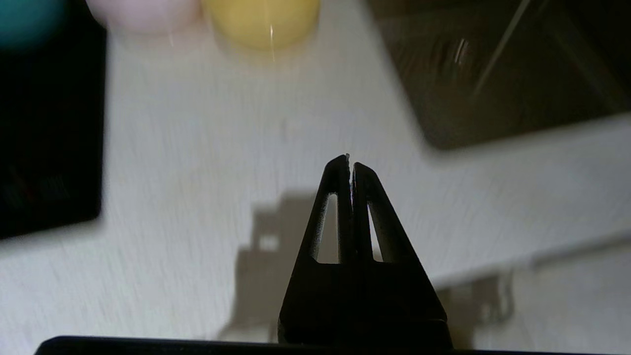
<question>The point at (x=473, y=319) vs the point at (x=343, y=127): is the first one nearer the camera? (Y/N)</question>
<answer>Y</answer>
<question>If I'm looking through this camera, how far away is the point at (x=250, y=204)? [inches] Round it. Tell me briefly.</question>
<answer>10 inches or so.</answer>
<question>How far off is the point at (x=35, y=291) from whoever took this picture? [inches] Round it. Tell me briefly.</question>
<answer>About 10 inches.</answer>
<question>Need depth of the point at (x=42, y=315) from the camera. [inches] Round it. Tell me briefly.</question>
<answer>It's about 9 inches away.</answer>
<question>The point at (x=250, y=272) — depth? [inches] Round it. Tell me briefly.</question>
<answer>Around 10 inches.</answer>
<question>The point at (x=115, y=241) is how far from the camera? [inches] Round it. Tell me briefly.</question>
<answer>10 inches from the camera.</answer>
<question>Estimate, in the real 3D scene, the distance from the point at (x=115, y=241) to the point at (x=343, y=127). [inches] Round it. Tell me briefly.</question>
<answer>8 inches</answer>
